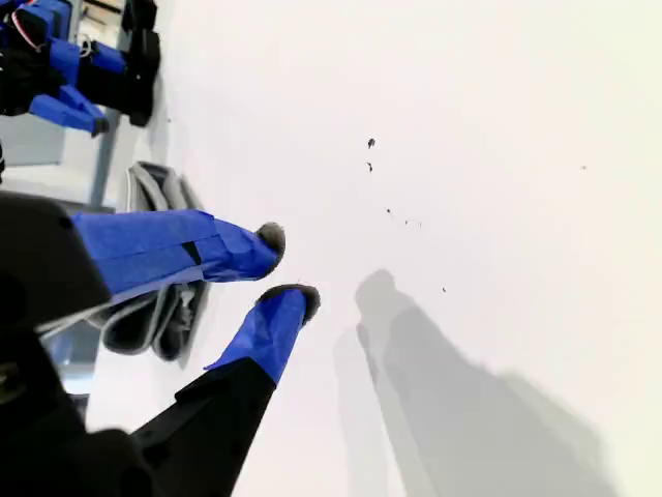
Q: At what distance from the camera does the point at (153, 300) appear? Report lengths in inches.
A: 12.2 in
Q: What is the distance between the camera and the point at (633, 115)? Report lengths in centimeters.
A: 9.3 cm
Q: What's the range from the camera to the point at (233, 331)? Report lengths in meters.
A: 0.259 m
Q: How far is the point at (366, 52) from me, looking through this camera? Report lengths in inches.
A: 7.1 in
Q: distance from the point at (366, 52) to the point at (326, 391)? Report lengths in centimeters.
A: 12.9 cm
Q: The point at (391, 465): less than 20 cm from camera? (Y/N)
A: Y
